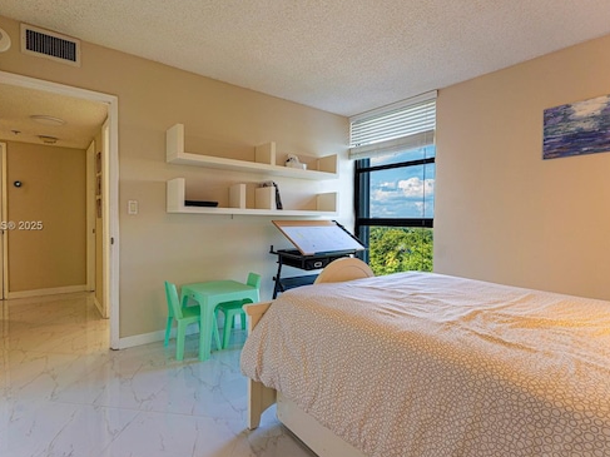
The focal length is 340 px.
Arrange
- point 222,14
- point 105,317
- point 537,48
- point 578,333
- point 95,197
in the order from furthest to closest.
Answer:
point 95,197
point 105,317
point 537,48
point 222,14
point 578,333

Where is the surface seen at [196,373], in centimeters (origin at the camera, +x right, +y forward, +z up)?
(-78, 236, -103)

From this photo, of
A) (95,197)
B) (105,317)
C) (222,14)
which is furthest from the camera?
(95,197)

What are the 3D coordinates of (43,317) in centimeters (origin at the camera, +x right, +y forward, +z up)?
(-284, 348, -96)

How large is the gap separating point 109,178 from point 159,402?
5.81 ft

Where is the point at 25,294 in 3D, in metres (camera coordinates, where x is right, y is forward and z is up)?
(-3.79, 4.32, -0.90)

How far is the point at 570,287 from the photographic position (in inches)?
105

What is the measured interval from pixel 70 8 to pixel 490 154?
3354mm

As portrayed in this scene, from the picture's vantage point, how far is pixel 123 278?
2.71 metres

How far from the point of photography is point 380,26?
7.59 feet

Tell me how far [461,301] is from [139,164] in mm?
2558

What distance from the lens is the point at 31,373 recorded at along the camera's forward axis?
7.35 ft

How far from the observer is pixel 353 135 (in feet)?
14.0

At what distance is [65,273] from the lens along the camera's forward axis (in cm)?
464

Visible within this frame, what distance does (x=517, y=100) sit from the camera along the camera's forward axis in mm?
2886

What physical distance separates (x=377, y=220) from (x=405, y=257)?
547 millimetres

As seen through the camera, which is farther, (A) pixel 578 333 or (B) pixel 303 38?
(B) pixel 303 38

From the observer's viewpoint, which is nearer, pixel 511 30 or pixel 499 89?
pixel 511 30

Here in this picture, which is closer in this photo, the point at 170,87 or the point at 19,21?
the point at 19,21

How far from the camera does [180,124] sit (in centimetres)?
278

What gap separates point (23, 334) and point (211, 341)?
1848 millimetres

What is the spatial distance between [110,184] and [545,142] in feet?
11.3

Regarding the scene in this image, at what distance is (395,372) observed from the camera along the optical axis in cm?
115
